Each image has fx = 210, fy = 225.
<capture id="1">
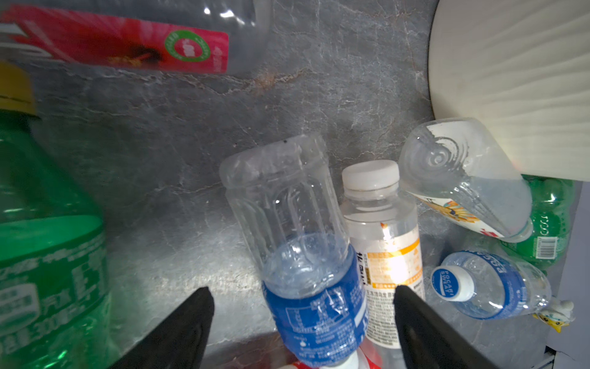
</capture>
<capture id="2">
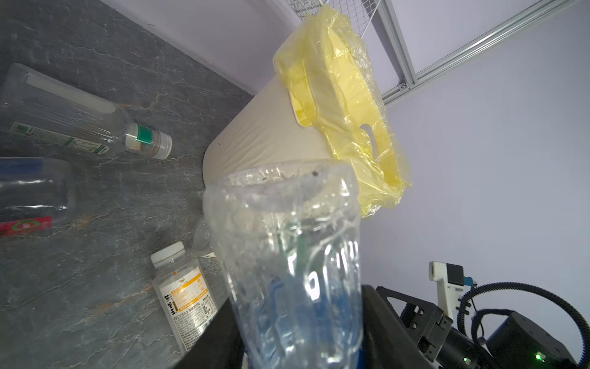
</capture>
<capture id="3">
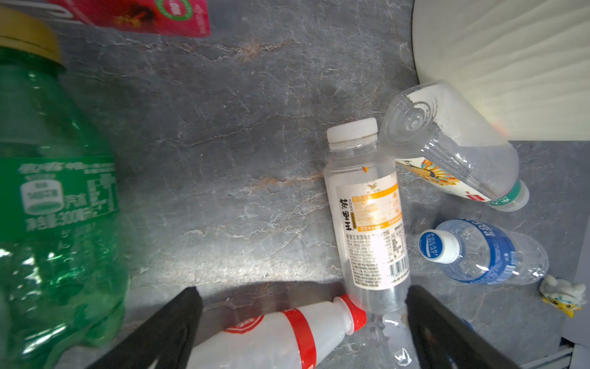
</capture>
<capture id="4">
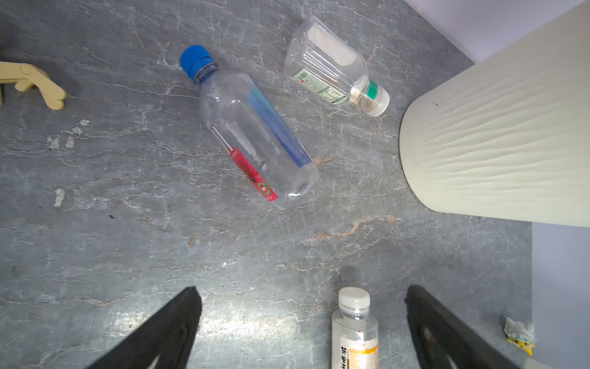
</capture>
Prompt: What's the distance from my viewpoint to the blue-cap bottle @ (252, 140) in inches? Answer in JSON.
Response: {"value_in": 8.1}

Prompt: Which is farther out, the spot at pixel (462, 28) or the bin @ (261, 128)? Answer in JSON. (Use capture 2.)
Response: {"value": "spot at pixel (462, 28)"}

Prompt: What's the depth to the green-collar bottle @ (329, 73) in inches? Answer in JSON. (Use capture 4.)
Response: {"value_in": 10.2}

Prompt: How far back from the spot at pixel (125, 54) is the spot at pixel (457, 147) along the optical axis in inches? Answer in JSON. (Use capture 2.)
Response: {"value_in": 10.8}

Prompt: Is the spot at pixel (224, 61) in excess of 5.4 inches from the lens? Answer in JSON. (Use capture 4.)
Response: {"value": true}

